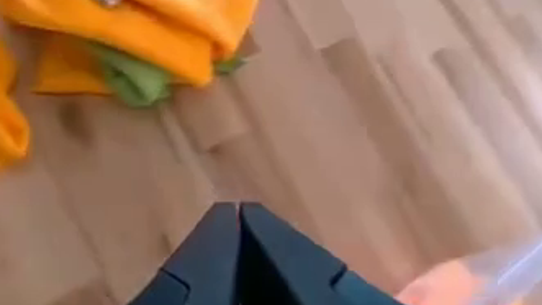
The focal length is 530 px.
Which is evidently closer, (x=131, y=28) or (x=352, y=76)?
(x=131, y=28)

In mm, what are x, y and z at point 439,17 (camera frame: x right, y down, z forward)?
(144, -118, 483)

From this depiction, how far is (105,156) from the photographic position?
1.155ft

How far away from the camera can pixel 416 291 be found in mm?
385

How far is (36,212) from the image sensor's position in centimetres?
32.7

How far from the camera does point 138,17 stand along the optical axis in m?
0.327

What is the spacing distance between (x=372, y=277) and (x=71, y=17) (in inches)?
10.72

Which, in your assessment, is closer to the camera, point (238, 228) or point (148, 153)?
point (238, 228)

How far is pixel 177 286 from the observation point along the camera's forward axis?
69 mm

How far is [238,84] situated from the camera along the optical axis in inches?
15.77

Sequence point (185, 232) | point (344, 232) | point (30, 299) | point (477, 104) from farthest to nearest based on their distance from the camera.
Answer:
point (477, 104) > point (344, 232) > point (185, 232) > point (30, 299)

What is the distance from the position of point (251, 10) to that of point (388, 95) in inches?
5.26

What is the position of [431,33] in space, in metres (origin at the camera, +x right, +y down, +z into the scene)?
(0.135, -0.102, 0.475)

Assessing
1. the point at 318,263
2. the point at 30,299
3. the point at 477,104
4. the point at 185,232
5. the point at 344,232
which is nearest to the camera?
the point at 318,263

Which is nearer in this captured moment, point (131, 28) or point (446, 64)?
point (131, 28)

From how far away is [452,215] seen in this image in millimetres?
434

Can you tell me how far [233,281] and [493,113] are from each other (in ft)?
1.460

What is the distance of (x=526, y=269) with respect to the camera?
270mm

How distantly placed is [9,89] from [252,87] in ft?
0.577

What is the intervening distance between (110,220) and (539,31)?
0.416 m

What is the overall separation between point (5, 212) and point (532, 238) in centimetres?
39.6

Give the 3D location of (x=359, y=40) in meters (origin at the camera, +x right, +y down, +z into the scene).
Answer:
(0.071, -0.092, 0.449)

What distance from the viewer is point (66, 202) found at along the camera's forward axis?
335 millimetres
